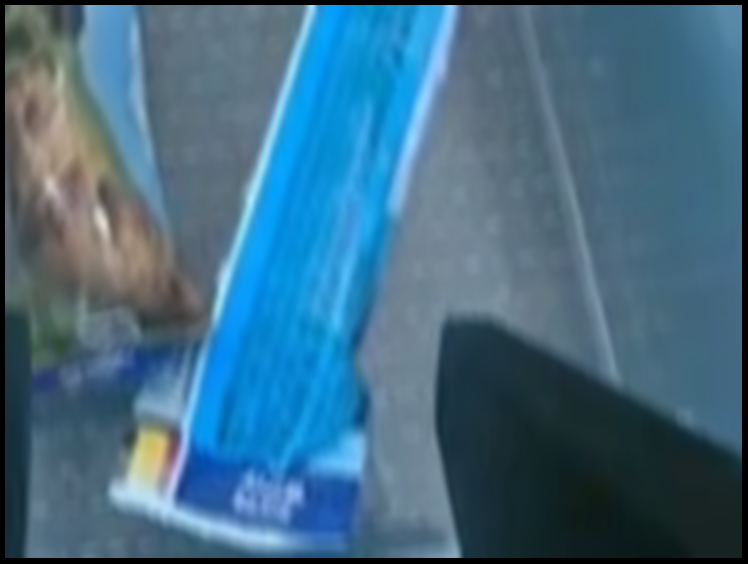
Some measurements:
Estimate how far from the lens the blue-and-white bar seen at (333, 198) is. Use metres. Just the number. 0.207
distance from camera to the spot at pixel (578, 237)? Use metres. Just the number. 0.233
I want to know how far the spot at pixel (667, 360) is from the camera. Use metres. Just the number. 0.227
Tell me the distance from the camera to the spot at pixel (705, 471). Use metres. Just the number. 0.082
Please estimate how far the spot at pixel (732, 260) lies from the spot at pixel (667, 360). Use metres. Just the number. 0.020
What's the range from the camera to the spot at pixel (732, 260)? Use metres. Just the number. 0.222
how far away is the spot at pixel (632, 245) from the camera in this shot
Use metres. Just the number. 0.233
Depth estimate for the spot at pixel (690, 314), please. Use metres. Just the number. 0.230
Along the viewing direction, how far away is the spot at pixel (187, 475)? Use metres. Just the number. 0.204
